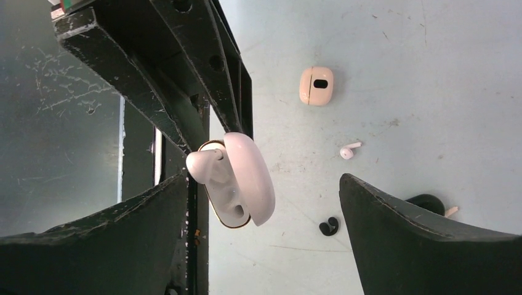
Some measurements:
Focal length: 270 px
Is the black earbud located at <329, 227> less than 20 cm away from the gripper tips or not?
no
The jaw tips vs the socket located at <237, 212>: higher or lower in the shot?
higher
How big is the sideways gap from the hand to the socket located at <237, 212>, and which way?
left 0.5 in
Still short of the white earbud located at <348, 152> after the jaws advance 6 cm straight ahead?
yes
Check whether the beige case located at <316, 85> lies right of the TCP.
yes
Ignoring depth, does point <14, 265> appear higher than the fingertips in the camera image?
no
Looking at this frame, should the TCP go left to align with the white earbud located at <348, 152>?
no
